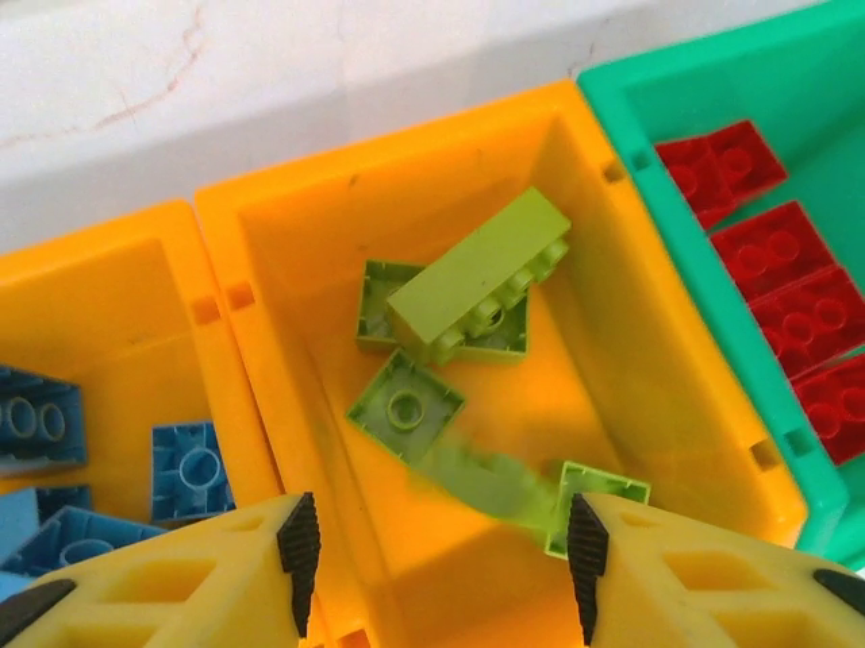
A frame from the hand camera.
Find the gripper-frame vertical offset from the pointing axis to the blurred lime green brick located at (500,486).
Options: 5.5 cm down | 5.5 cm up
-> 5.5 cm down
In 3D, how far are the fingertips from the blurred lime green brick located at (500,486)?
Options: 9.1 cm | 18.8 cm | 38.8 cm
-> 9.1 cm
